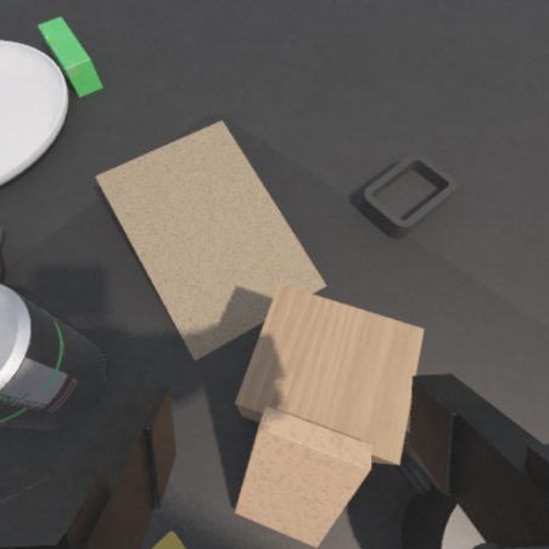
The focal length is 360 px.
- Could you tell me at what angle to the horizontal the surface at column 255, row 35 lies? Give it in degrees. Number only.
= 0
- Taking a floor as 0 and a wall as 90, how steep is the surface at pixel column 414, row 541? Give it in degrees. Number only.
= 85
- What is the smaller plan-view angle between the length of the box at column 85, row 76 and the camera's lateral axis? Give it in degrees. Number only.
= 56
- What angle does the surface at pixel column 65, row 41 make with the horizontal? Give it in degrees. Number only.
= 0
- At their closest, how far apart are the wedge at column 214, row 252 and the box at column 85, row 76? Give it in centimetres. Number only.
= 16.5
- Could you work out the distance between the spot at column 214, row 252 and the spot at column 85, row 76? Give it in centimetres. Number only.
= 27.7
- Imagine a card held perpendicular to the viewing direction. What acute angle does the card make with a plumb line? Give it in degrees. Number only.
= 63
